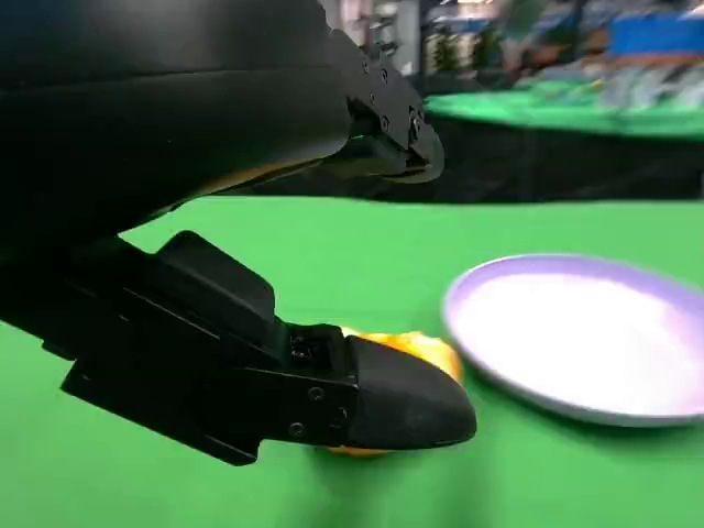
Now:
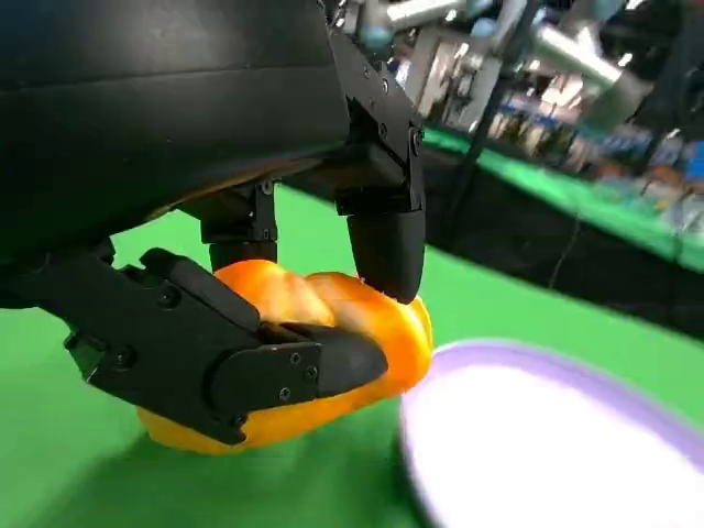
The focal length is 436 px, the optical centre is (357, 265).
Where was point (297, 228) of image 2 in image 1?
[310, 228]
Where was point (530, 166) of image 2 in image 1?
[473, 94]
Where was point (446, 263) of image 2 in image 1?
[435, 212]
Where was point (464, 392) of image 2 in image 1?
[487, 303]
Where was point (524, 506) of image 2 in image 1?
[547, 356]
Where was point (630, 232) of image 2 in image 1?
[576, 124]
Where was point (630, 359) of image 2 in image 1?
[598, 236]
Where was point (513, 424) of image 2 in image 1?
[525, 312]
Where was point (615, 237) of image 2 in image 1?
[564, 132]
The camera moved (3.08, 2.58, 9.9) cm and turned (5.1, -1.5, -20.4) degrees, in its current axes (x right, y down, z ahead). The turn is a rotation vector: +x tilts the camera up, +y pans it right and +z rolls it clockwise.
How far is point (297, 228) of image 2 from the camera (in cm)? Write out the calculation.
Same point in image 1: (310, 228)
Lens distortion: small
Corrected for the turn = (310, 228) rotated by (-5.1, 1.5, 20.4) degrees = (330, 254)
Disparity in x = 330 - 297 = 33 px
Pixels from centre = 330 - 357 = -27 px
Depth = (focal length * move right - pixels from centre * move ahead) / disparity = (436 * 3.08 - (-27) * 9.9) / 33 = (1342.88 - (-267.3)) / 33 = 1610.18 / 33 = 48.8 cm
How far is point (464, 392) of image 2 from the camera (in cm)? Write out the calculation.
Same point in image 1: (487, 303)
Lens distortion: small
Corrected for the turn = (487, 303) rotated by (-5.1, 1.5, 20.4) degrees = (473, 388)
Disparity in x = 473 - 464 = 9 px, too small to triangulate
Estimated depth: about 24.4 cm
